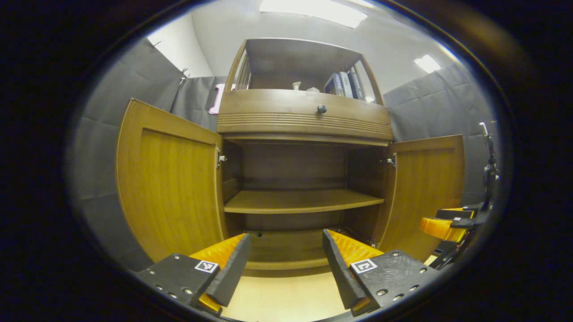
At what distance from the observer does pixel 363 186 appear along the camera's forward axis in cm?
61.5

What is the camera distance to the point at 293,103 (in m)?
0.376

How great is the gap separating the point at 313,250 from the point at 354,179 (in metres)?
0.487

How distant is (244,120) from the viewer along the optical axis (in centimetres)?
36.1

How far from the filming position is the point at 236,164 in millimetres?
617

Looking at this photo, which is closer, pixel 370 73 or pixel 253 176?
pixel 370 73

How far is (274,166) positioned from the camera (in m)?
0.795

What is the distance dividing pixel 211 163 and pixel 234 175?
0.825ft

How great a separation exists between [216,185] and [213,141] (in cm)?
14.0

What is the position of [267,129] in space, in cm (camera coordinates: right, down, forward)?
(-4.6, -10.5, 36.5)

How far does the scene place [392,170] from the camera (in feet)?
1.291

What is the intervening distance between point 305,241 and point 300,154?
1.881 feet

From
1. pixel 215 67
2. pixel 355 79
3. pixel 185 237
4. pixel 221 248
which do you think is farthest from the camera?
pixel 215 67

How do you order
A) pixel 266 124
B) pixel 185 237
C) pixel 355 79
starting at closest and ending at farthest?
pixel 185 237
pixel 266 124
pixel 355 79

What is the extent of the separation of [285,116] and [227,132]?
168 mm

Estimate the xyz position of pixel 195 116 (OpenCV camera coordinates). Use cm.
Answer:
(-71.5, -43.4, 91.4)

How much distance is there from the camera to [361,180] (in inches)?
25.24

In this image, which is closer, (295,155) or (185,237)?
(185,237)

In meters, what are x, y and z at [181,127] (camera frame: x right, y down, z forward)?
(-0.193, -0.078, 0.207)

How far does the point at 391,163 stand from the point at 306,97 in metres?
0.377

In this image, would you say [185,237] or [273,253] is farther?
[273,253]

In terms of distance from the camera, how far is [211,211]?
1.118 feet

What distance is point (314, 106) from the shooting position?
38.0 centimetres
